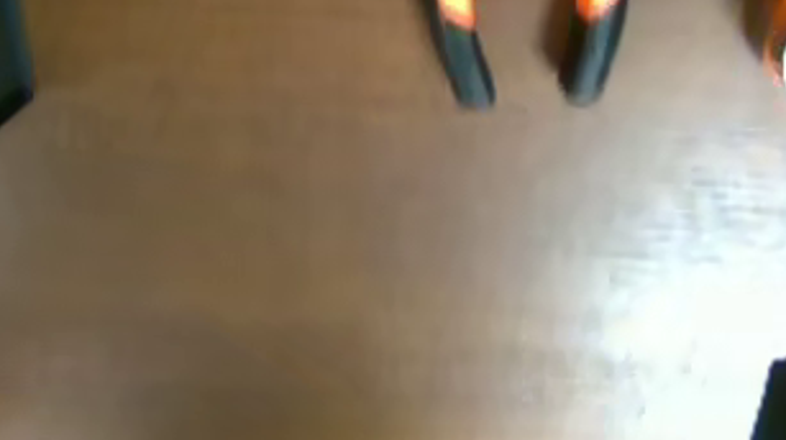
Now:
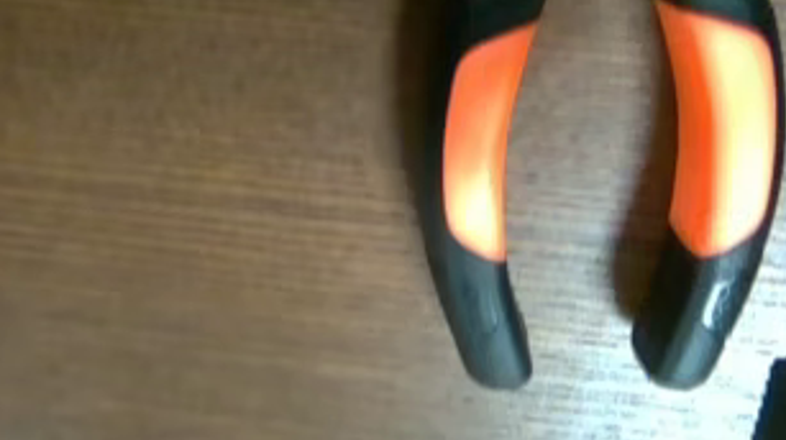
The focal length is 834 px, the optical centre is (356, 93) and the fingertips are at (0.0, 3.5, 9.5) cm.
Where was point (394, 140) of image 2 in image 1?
out of view
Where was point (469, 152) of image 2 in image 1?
out of view
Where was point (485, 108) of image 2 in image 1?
out of view
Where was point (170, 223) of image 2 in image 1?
[274, 27]
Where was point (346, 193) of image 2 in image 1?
[380, 1]
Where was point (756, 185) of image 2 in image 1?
out of view
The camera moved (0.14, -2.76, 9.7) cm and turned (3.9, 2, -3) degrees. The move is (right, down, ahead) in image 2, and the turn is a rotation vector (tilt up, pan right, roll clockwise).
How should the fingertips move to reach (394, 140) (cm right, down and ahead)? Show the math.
Match in image 1: out of view, so can't triangulate
Depth: about 14.2 cm
Right of the camera = (x - centre x) * depth / focal length = (394 - 356) * 14.2 / 834 = 0.6 cm
Down from the camera = (y - centre y) * depth / focal length = (140 - 93) * 14.2 / 834 = 0.8 cm
Offset = (right, down, depth) - fingertips = (0.6, 0.8, 14.2) - (0.0, 3.5, 9.5) = (0.6, -2.7, 4.7) cm
Between the fingers? no
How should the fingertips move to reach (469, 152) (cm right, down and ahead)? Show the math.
Match in image 1: out of view, so can't triangulate
Depth: about 12.6 cm
Right of the camera = (x - centre x) * depth / focal length = (469 - 356) * 12.6 / 834 = 1.7 cm
Down from the camera = (y - centre y) * depth / focal length = (152 - 93) * 12.6 / 834 = 0.9 cm
Offset = (right, down, depth) - fingertips = (1.7, 0.9, 12.6) - (0.0, 3.5, 9.5) = (1.7, -2.6, 3.1) cm
Between the fingers? no
